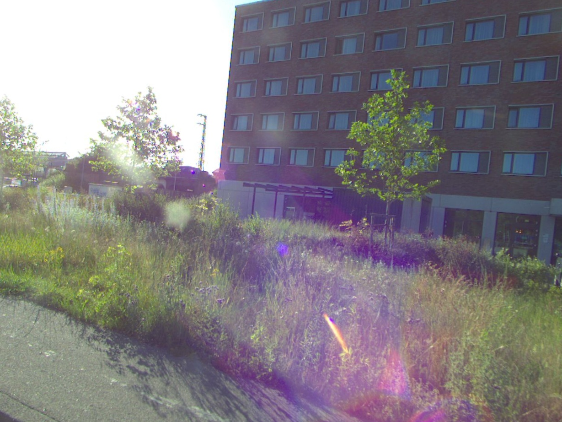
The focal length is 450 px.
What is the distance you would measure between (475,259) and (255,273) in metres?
6.83

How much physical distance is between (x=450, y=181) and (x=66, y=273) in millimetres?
31218

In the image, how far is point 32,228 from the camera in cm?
1050

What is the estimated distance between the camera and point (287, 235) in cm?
1530

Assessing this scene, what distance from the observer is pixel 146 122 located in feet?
58.9

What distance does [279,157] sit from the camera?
4025 cm

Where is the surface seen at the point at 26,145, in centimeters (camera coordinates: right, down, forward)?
(-1327, -331, 2224)

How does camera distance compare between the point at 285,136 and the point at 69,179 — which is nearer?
the point at 285,136

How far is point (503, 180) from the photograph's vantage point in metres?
32.5

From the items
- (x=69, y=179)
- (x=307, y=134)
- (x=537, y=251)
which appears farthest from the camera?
(x=69, y=179)

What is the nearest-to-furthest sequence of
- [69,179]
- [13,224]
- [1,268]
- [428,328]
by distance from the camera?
[428,328]
[1,268]
[13,224]
[69,179]

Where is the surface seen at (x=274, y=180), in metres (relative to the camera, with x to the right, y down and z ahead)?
(-0.72, -2.64, 40.53)

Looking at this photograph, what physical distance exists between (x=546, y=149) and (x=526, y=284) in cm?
2282

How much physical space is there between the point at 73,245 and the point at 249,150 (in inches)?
1331

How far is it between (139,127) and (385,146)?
8.70 metres

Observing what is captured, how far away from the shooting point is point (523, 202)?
31.9 metres

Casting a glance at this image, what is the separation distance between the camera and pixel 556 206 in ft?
95.0

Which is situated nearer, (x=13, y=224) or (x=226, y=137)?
(x=13, y=224)

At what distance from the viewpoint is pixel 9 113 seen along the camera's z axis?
22759mm

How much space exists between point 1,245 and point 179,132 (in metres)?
11.0

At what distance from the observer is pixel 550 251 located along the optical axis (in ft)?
102

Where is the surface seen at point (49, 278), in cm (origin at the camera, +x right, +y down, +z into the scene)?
(-365, 102, 674)
